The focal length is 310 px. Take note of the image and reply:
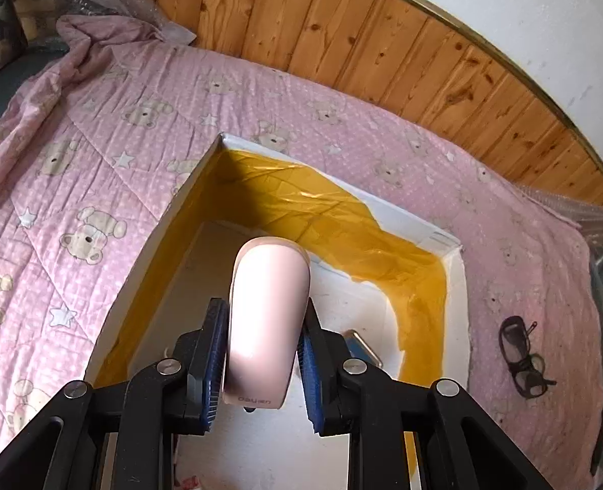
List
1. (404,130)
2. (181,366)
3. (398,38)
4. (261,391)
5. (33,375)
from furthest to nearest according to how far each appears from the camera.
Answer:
(404,130) > (398,38) > (33,375) > (261,391) > (181,366)

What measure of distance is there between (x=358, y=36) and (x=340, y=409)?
1.775 feet

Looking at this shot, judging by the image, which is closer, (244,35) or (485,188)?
(244,35)

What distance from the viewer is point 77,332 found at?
21.2cm

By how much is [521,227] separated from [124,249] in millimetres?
710

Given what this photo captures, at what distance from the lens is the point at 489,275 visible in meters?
0.44

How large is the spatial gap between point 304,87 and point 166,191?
32.0cm

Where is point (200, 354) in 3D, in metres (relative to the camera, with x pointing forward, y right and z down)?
(0.084, -0.029, 0.033)

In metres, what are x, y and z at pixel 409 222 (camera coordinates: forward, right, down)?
(0.246, 0.089, -0.018)

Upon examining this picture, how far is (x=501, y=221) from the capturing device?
0.53 m

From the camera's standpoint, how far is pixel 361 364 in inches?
3.34

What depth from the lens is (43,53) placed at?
1.103 ft

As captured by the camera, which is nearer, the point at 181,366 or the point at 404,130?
the point at 181,366

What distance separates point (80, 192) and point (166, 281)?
15.3 centimetres

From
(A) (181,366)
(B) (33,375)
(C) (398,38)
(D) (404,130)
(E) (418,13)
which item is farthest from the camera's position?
(D) (404,130)

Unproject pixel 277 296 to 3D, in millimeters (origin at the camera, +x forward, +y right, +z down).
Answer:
(91, -7, 15)

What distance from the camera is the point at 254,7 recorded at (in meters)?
0.41

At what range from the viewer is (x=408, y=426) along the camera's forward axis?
0.07 metres

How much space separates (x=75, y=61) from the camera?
12.25 inches

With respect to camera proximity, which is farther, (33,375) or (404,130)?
(404,130)

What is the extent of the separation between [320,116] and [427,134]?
0.24 m

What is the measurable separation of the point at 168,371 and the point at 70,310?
8.63 inches

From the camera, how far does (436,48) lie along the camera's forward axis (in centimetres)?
42.6
